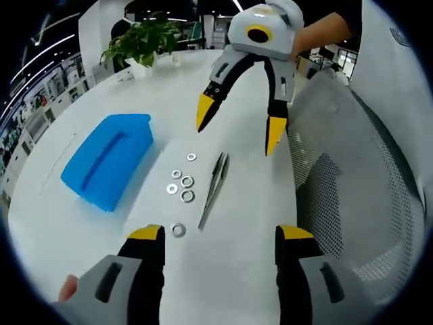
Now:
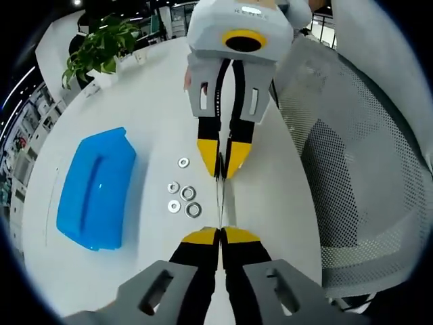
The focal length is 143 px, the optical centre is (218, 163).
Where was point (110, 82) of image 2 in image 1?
[144, 75]
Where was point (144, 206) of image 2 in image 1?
[147, 182]
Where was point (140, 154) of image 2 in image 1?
[156, 141]
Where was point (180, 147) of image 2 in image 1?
[192, 144]
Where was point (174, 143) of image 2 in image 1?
[187, 140]
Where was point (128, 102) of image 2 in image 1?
[157, 97]
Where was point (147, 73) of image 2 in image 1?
[180, 76]
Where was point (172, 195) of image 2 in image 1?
[173, 180]
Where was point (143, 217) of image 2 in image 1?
[142, 191]
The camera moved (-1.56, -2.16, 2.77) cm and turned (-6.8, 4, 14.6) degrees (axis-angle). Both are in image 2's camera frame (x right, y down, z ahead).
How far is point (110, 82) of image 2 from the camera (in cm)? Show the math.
In image 1: (144, 75)
Lens distortion: too large to triangulate
Depth by eye ~ 43.9 cm
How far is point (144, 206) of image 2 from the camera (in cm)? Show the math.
In image 1: (147, 182)
Lens distortion: too large to triangulate
Depth by eye ~ 16.1 cm
